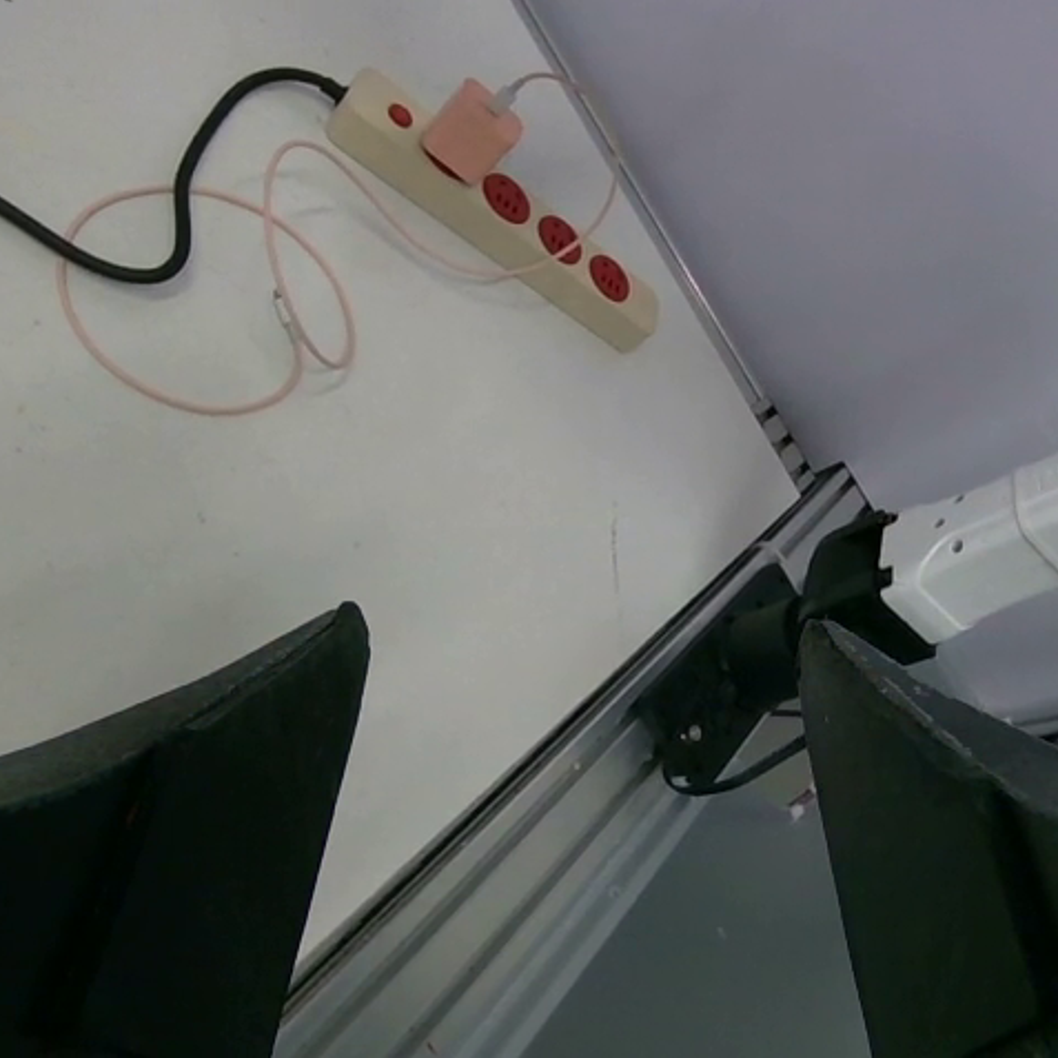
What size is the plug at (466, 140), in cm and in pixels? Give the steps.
Physical size ≈ 5.7 cm
Opposite edges: (444, 168), (505, 94)
Apparent size = √((505 − 444)² + (168 − 94)²) = 96 px
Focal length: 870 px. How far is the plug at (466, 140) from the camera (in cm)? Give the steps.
Depth = focal length × physical size ÷ apparent size = 870 × 5.7 ÷ 96 = 51.7 cm
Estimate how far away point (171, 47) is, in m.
0.459
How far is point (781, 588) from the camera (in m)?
0.643
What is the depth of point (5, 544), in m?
0.325
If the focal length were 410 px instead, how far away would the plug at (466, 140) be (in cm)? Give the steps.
Depth = focal length × physical size ÷ apparent size = 410 × 5.7 ÷ 96 = 24.3 cm
